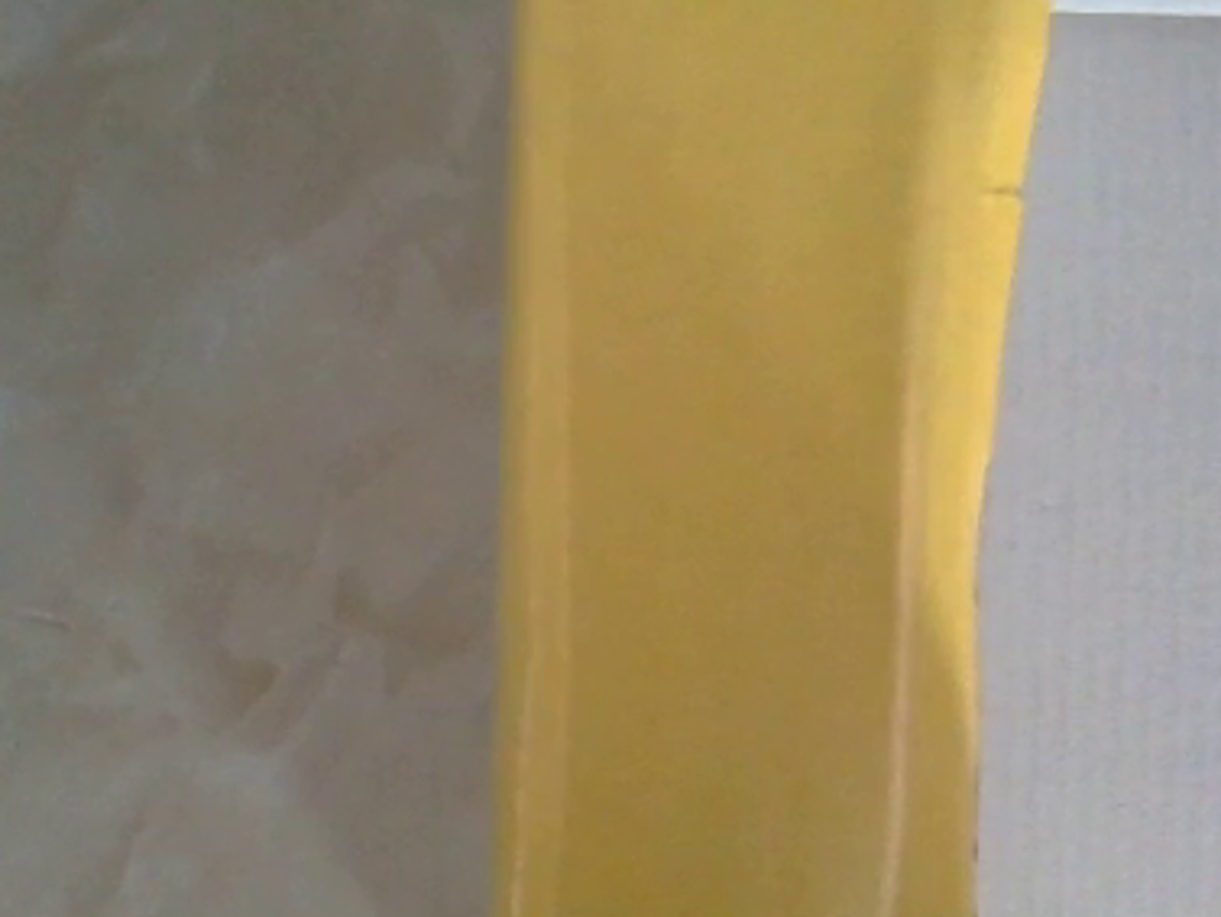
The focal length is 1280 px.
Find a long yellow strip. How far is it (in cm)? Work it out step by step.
Pixel: (778, 14)
Opposite edges: (503, 586), (970, 603)
Apparent size = √((970 − 503)² + (603 − 586)²) = 467 px
Physical size ≈ 2.4 cm
Depth = focal length × physical size / apparent size = 1280 × 2.4 / 467 = 6.6 cm
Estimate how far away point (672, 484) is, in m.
0.062
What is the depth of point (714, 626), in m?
0.063
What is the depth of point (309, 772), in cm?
19.1
